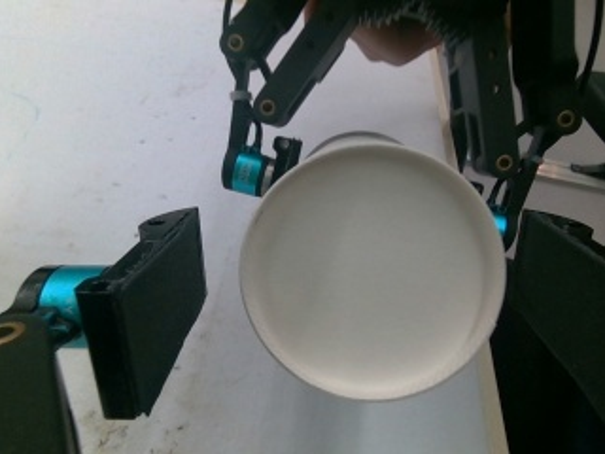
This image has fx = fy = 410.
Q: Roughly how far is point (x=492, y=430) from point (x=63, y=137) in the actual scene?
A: 321 mm
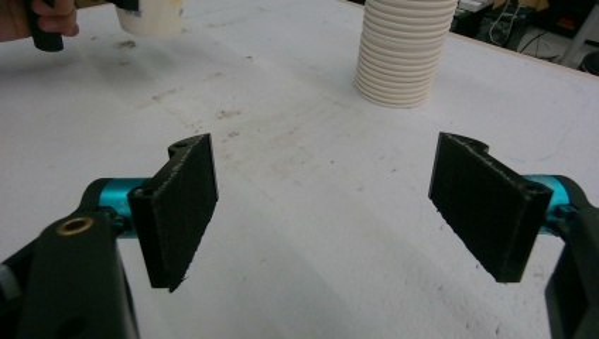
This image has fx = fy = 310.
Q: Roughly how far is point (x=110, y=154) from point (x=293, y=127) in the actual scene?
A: 140 mm
